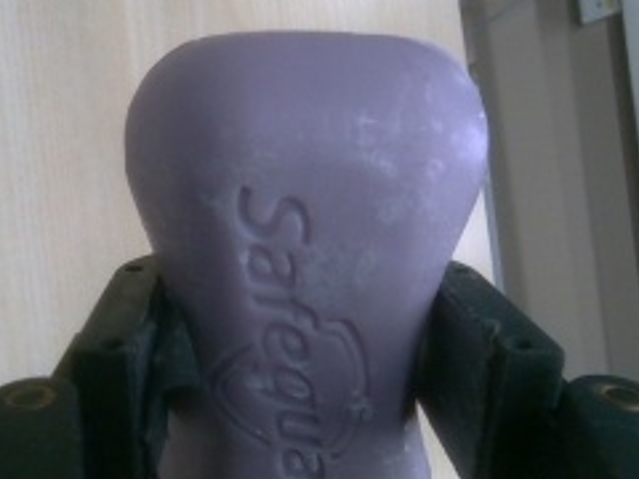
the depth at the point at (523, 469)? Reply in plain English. The camera sees the point at (523, 469) at a depth of 7.6cm.
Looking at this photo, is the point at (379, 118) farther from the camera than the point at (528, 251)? no
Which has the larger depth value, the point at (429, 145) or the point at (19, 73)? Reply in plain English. When the point at (429, 145) and the point at (19, 73) are compared by camera distance, the farther is the point at (19, 73).
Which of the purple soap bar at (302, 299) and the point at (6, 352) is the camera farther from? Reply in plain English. Comparing the point at (6, 352) and the purple soap bar at (302, 299), the more distant object is the point at (6, 352).
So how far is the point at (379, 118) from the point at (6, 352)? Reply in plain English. As the crow flies, the point at (379, 118) to the point at (6, 352) is 13.8cm.
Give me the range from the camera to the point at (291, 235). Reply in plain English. The distance between the lens and the point at (291, 235) is 7.2cm.
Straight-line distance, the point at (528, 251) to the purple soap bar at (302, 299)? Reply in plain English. In the real scene, the point at (528, 251) and the purple soap bar at (302, 299) are separated by 174.3cm, point to point.
